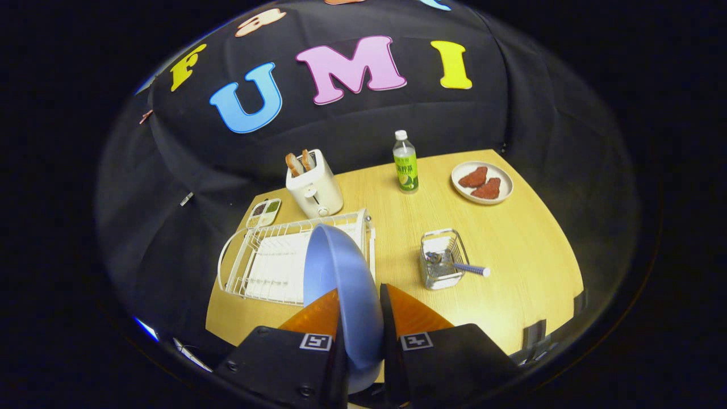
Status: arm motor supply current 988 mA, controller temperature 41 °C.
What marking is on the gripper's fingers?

Black and white square markers

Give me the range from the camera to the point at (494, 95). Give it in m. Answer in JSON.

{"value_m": 0.537}

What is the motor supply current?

988 mA

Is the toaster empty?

No, there is something brown like bread sticking out of it.

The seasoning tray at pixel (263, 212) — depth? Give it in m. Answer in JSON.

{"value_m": 0.666}

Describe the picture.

A gripper holds a blue bowl-like item over a wooden table with a toaster, a dish rack, a green bottle, a wire basket and a plate of reddish-brown pieces, in front of a black cloth with colorful letters.

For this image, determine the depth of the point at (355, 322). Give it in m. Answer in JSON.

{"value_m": 0.082}

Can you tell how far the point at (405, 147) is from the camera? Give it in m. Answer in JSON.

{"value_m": 0.458}

